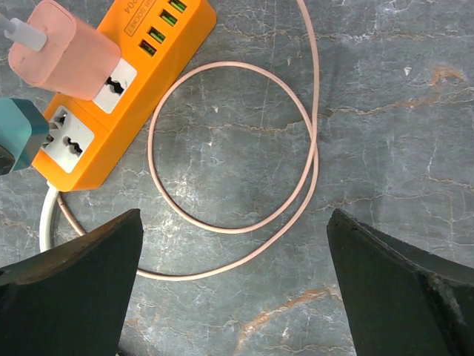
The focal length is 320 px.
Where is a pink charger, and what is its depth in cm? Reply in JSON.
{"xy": [68, 68], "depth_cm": 16.7}
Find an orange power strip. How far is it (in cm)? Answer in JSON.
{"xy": [158, 29], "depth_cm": 19.3}
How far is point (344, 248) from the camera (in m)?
0.13
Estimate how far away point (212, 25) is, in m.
0.21
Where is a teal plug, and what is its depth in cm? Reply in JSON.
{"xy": [7, 116], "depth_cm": 17.1}
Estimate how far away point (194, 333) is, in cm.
23.6
